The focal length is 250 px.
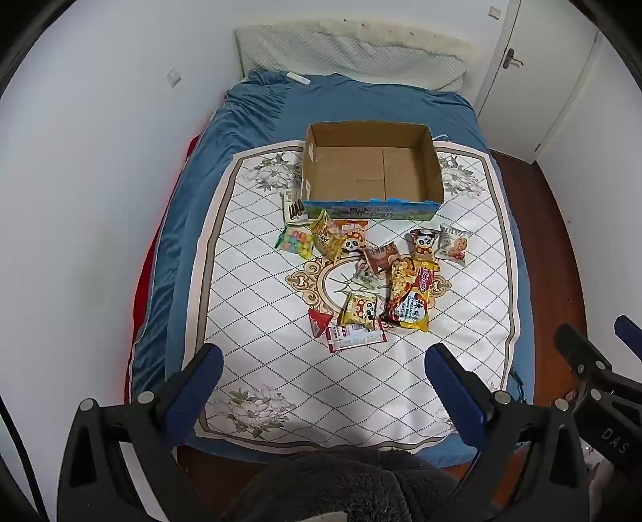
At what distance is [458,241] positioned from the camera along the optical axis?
0.549 metres

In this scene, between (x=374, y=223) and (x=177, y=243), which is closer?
(x=374, y=223)

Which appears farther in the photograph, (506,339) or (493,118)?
(493,118)

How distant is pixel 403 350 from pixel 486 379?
10.03 inches

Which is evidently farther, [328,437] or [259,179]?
[259,179]

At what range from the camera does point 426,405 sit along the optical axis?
48.3cm

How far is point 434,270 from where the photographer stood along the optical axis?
1.796ft

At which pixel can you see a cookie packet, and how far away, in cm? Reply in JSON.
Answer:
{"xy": [452, 245], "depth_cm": 55.2}

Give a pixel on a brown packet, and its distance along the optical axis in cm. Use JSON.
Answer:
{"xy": [381, 255], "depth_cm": 58.2}

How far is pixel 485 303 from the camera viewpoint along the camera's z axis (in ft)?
1.623

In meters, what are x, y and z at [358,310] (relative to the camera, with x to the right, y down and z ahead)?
(0.081, 0.088, 0.545)

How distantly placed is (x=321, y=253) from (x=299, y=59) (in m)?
1.359

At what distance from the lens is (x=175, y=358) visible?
51.7 cm

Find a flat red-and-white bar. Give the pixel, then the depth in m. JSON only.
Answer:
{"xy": [355, 337], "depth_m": 0.525}

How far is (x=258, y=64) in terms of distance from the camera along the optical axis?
43.73 inches

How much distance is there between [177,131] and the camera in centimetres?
80.7

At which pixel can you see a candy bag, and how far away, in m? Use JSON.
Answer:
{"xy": [294, 241], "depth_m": 0.591}

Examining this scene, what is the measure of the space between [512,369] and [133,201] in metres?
1.385

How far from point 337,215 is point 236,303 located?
317 millimetres

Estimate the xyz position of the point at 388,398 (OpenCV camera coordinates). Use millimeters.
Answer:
(148, 282, 483)

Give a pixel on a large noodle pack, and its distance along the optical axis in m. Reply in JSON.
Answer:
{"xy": [410, 295], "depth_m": 0.541}

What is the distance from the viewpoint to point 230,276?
538 mm
